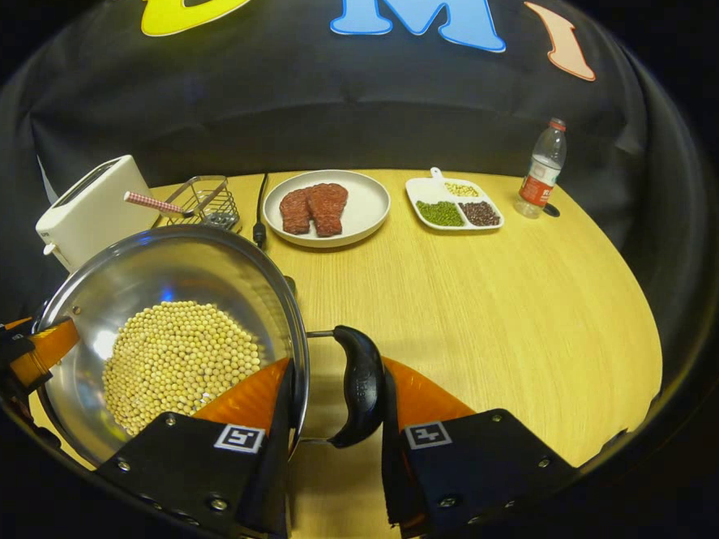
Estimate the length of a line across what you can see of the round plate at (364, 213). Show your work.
Real size ≈ 19.6 cm
Edge pixels: (263, 209), (389, 209)
Apparent size = 389 − 263 = 126 px
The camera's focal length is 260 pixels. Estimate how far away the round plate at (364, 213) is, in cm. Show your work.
Depth = focal length × real size ÷ apparent size = 260 × 19.6 ÷ 126 = 40.4 cm
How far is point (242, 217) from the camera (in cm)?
41.5
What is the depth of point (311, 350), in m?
0.249
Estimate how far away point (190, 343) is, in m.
0.194
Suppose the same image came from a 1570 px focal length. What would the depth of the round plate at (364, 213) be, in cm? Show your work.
Depth = focal length × real size ÷ apparent size = 1570 × 19.6 ÷ 126 = 244.2 cm
